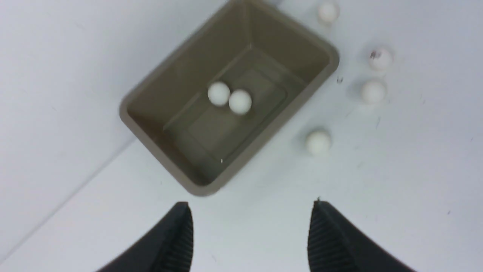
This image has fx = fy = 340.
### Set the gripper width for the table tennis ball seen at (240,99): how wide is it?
4.0 cm

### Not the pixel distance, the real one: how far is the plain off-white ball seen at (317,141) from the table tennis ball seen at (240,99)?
14.8 cm

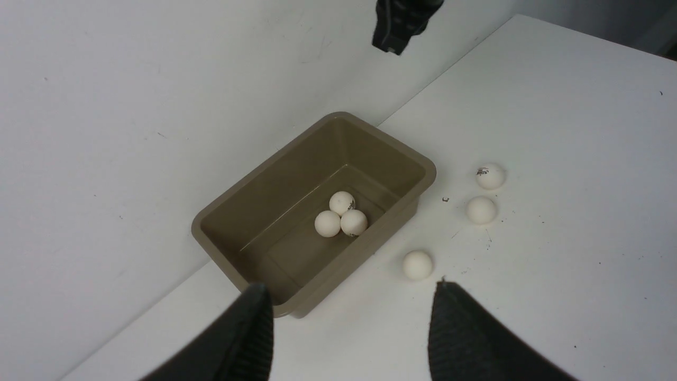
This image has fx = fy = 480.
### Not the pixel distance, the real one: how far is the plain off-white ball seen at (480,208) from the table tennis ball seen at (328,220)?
21.5 cm

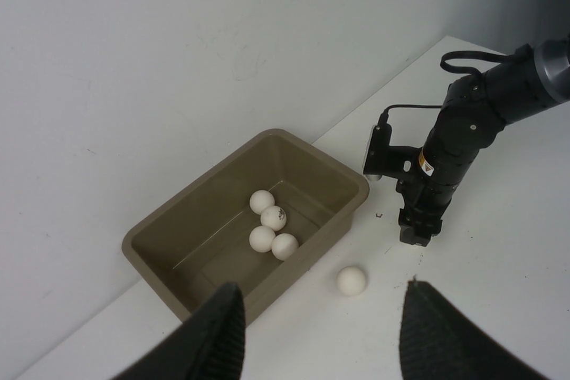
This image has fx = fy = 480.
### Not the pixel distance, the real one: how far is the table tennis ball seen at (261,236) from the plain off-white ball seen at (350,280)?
15.1 cm

